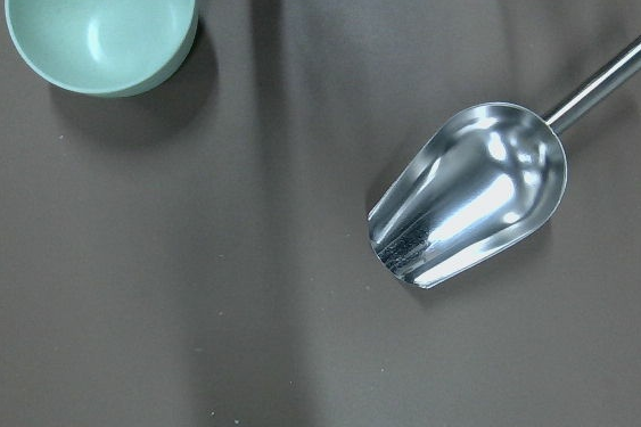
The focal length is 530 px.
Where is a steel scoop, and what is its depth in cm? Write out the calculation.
Location: (468, 196)
Edge pixels: (476, 106), (565, 189)
Apparent size = √((565 - 476)² + (189 - 106)²) = 122 px
Real size ≈ 8.3 cm
Distance = focal length · real size / apparent size = 530 · 8.3 / 122 = 36.1 cm
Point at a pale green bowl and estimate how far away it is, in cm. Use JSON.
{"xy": [99, 33], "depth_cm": 41.0}
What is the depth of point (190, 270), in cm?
40.7
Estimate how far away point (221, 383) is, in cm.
40.3
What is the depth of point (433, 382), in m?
0.397
